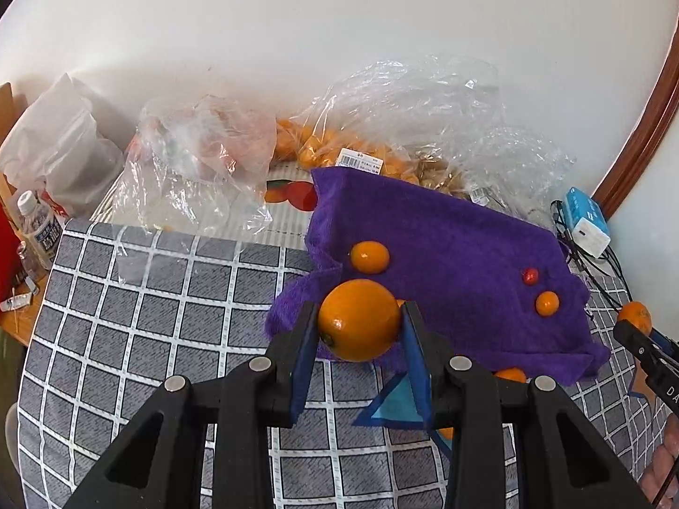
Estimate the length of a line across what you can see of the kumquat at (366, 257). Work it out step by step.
Physical size ≈ 3.8 cm
Edge pixels: (349, 257), (390, 257)
Size in the image = 390 - 349 = 41 px
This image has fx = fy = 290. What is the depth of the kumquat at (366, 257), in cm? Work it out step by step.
Distance = focal length · physical size / size in the image = 290 · 3.8 / 41 = 26.9 cm
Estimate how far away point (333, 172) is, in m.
0.321
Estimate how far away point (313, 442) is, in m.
0.167
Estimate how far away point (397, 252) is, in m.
0.306
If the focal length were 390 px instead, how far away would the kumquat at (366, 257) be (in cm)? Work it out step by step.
Distance = focal length · physical size / size in the image = 390 · 3.8 / 41 = 36.1 cm
